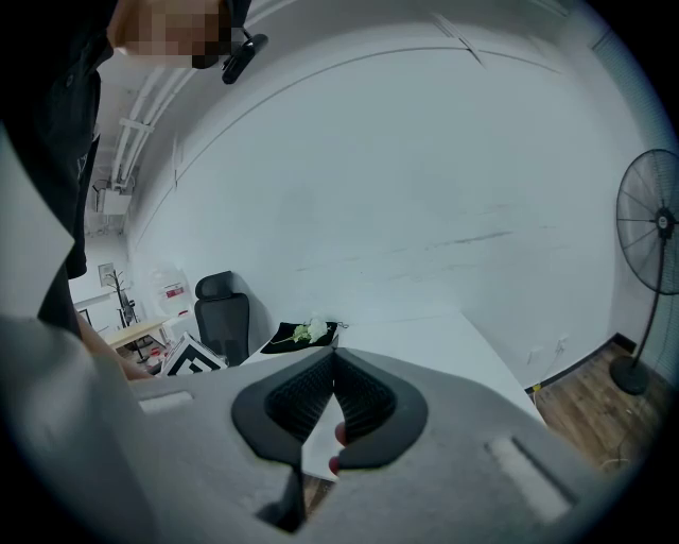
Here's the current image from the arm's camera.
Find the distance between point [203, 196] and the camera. 0.913 m
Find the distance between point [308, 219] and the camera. 0.713 m
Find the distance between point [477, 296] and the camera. 0.552 m
